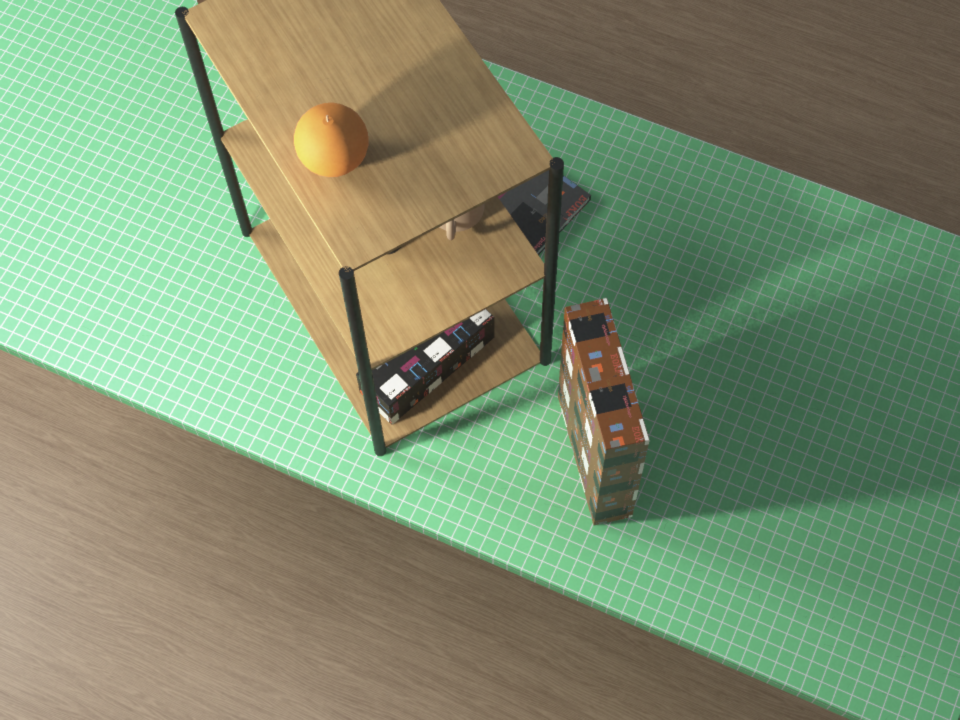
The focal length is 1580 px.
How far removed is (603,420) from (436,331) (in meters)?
0.247

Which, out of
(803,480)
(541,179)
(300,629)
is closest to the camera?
(803,480)

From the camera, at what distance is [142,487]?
126.16 inches

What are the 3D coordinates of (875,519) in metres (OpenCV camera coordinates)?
(0.551, 0.222, 2.199)

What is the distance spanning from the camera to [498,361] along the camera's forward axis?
230.1 centimetres

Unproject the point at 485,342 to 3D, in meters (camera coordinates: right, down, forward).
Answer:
(0.008, -0.026, 2.303)

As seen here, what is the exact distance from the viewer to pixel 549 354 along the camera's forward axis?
2272 mm

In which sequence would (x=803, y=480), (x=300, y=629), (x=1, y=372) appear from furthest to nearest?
(x=1, y=372)
(x=300, y=629)
(x=803, y=480)

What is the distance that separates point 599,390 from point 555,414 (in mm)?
306

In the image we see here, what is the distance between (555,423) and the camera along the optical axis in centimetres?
226.5

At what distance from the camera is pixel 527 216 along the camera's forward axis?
2.390 m

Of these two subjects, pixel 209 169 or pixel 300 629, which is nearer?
pixel 209 169

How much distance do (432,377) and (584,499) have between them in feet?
0.904

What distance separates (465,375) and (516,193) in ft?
1.014

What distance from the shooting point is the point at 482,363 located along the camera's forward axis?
2.300 metres

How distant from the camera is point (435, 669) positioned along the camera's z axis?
3.041 meters

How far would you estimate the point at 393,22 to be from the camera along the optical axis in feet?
6.235

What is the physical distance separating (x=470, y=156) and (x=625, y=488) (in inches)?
20.70

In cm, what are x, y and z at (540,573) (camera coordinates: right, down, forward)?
(8.3, 29.4, 217.2)

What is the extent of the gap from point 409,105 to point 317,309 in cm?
56.1

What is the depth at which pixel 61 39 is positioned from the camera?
100.71 inches

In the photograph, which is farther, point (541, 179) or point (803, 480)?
point (541, 179)
